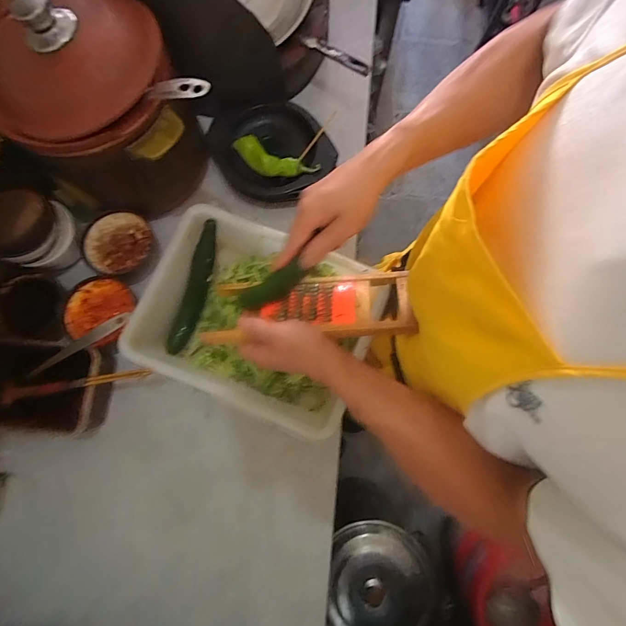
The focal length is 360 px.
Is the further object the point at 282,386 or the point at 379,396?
the point at 282,386

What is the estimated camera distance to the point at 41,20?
1.313 feet

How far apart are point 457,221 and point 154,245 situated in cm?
52.2

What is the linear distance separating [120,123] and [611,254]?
50.3 centimetres

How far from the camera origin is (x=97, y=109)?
42.6 cm

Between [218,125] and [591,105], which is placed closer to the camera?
[591,105]

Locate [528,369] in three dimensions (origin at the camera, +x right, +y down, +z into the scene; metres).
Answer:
(0.121, 0.032, 0.200)

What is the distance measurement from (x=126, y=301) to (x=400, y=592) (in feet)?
3.070

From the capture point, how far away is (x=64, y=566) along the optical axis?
1.624 feet

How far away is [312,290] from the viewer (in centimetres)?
48.5

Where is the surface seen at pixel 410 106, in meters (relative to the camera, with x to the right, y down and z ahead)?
(0.428, -0.910, 1.588)

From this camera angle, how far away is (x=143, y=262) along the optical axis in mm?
597

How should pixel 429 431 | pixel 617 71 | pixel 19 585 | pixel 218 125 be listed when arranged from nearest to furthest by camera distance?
pixel 617 71
pixel 429 431
pixel 19 585
pixel 218 125

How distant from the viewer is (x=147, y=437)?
0.567 meters

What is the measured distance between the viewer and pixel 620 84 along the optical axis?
0.176 m

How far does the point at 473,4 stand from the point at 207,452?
2040mm

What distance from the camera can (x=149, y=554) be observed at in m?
0.512

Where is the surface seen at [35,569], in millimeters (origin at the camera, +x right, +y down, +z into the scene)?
(-369, 342, 490)

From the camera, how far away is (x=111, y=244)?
23.98 inches

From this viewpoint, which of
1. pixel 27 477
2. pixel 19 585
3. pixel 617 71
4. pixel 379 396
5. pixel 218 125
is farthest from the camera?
pixel 218 125

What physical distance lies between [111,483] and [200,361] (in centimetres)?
21.5

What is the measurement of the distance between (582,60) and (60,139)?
19.83 inches

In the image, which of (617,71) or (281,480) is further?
(281,480)
